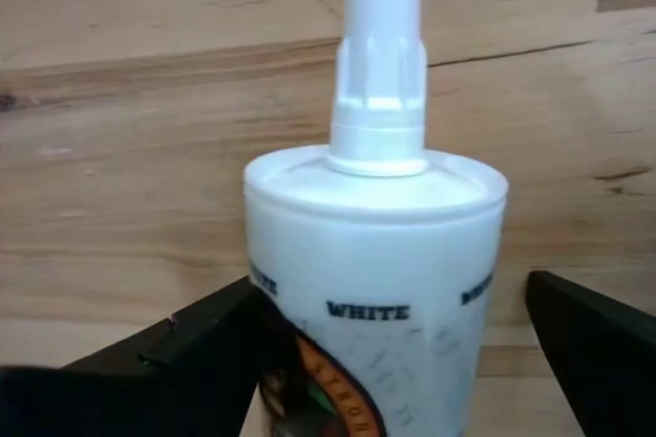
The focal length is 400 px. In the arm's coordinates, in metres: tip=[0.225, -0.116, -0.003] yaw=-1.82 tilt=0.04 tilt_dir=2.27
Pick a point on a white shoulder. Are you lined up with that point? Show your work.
White shoulder: at (375, 231)
Going straight down, the gripper lands at: (412, 290)
Offset right in the picture ≈ -0.009 m
Offset up in the picture ≈ 0.033 m
Picture right, in the arm's axes = (cos(yaw), sin(yaw)) = (cos(-1.82), sin(-1.82)) = (-0.247, -0.969)
Picture up, in the arm's axes = (-sin(yaw), cos(yaw)) = (0.969, -0.247)
Move = offset right × picture right + offset up × picture up = -0.009 × (-0.247, -0.969) + 0.033 × (0.969, -0.247) = (0.034, 0.001) m
Target = tip + move = (0.225, -0.116) + (0.034, 0.001) = (0.259, -0.115) m
Distance to move = √(0.034² + 0.001²) = 0.034 m
Lined up (within 0.02 m)? 0.034 ≥ 0.02, so no
